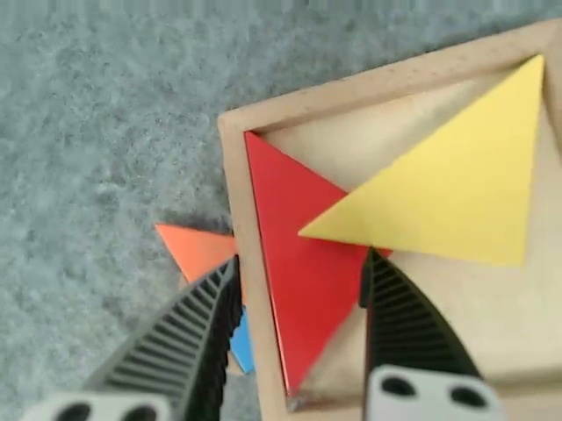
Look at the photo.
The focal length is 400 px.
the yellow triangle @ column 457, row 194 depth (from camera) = 137 mm
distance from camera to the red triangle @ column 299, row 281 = 147 mm
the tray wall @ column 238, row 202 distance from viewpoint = 155 mm
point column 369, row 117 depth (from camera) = 152 mm
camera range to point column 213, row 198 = 168 mm
